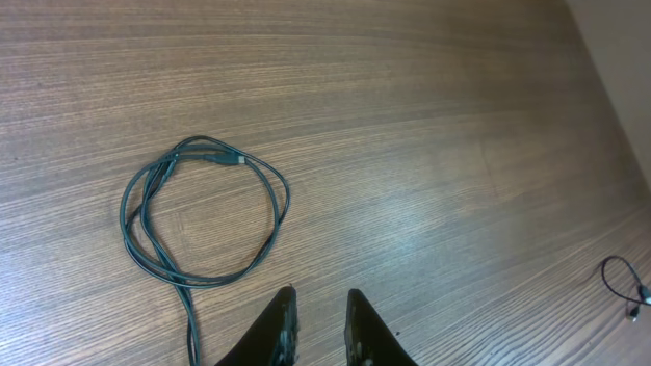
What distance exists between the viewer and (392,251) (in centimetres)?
40.8

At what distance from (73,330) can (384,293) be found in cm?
29.6

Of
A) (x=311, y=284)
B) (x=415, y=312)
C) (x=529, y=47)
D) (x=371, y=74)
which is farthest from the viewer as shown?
(x=529, y=47)

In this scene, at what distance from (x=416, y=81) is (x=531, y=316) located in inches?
14.98

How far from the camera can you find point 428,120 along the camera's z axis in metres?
0.490

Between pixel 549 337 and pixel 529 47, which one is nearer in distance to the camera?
pixel 549 337

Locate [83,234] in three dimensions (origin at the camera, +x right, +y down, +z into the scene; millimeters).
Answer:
(-204, 44, 282)

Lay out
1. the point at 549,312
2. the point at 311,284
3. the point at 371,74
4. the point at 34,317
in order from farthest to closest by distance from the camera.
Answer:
the point at 549,312
the point at 371,74
the point at 311,284
the point at 34,317

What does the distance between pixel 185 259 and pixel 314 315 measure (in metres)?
0.141

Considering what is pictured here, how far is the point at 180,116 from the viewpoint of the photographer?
1.116 ft

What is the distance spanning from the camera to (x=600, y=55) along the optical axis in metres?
0.758

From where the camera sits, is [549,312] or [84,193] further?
[549,312]

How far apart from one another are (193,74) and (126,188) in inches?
5.46

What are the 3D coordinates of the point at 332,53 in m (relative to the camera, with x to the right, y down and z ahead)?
(0.009, -0.170, 0.444)

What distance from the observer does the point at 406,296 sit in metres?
0.400

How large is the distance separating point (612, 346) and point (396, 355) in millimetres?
702

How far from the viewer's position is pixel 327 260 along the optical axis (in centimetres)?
36.9

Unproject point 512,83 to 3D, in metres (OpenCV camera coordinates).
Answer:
(0.336, -0.179, 0.603)

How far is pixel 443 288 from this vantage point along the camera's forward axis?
1.399 ft

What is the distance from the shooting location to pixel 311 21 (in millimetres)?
442

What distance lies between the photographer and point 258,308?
0.327m

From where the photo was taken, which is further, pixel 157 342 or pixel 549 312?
pixel 549 312

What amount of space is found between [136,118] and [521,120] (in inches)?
23.28
